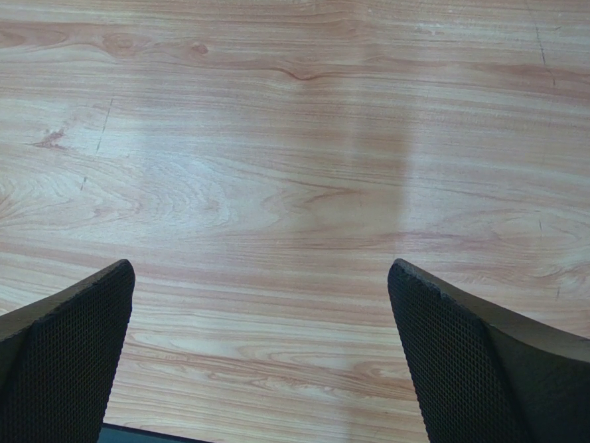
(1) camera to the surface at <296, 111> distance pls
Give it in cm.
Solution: 24.0 centimeters
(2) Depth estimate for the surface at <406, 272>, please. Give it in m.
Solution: 0.135 meters
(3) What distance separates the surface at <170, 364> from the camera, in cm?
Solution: 28.7 centimeters
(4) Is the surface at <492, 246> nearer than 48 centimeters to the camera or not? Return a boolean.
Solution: True
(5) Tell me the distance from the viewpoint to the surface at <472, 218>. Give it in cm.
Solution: 24.5 centimeters
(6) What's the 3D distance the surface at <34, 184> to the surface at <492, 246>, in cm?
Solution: 28.4 centimeters
